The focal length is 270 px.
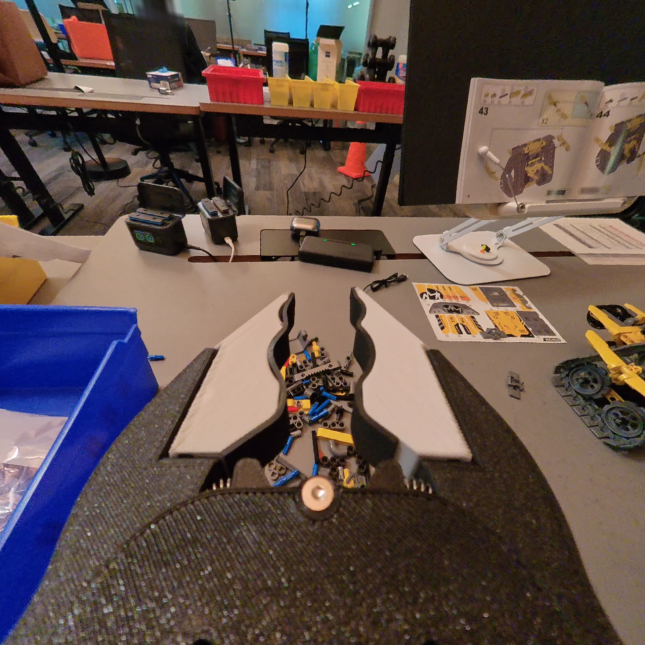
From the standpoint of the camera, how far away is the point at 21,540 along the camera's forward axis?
0.129 metres

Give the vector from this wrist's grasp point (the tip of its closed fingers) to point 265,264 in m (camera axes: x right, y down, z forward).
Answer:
(-0.096, -0.084, 0.308)

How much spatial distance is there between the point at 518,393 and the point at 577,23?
16.29 inches

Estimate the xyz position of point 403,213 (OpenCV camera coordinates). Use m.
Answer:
(0.709, -0.952, 2.364)

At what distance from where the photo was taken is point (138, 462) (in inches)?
2.39

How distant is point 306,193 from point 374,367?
277.5 cm

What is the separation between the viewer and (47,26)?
8.931 feet

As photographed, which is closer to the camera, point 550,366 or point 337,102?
point 550,366

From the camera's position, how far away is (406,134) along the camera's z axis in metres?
0.301

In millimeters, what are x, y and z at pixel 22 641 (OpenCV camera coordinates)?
(-43, 46, 39)

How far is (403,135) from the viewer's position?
302 mm

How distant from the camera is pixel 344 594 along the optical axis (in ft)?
0.133

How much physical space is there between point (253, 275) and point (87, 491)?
1.299 ft

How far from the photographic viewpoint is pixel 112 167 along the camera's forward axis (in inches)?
95.68

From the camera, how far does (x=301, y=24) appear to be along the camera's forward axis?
4.303 meters

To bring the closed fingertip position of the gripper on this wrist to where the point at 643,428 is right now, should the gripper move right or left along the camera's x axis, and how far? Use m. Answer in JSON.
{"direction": "right", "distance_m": 0.307}

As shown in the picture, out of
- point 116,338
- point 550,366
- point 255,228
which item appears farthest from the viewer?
point 255,228

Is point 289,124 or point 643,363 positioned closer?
point 643,363

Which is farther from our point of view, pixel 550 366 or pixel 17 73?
pixel 17 73

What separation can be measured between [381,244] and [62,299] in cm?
51.7

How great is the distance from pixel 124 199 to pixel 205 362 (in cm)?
277.9

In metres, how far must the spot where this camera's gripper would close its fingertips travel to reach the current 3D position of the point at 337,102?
1.654

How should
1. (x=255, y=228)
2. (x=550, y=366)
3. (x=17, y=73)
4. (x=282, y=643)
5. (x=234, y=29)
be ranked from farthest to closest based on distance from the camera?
(x=234, y=29), (x=17, y=73), (x=255, y=228), (x=550, y=366), (x=282, y=643)

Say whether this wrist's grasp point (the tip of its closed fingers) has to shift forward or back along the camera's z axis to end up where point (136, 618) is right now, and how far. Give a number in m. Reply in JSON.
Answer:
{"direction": "back", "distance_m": 0.114}

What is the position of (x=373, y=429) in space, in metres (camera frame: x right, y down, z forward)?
(0.013, 0.027, 0.069)

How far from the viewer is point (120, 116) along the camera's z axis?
1306 mm

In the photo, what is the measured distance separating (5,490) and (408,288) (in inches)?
18.91
